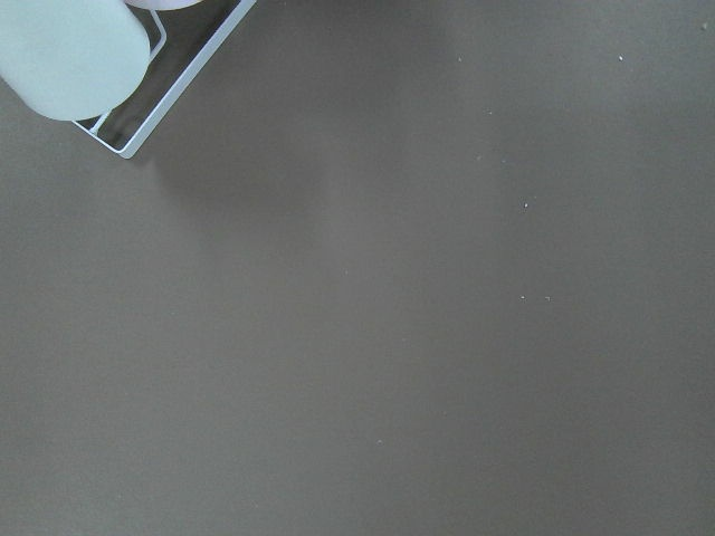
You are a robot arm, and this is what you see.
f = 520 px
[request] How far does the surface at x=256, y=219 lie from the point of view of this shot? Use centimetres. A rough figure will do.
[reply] 36 centimetres
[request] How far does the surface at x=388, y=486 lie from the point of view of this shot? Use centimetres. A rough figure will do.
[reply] 35 centimetres
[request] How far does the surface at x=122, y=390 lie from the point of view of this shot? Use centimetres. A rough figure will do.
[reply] 35 centimetres
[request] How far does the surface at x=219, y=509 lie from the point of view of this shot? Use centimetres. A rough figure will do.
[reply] 35 centimetres
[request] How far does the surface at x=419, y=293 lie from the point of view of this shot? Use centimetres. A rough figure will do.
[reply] 36 centimetres
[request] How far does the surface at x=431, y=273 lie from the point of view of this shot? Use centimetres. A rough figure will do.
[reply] 36 centimetres
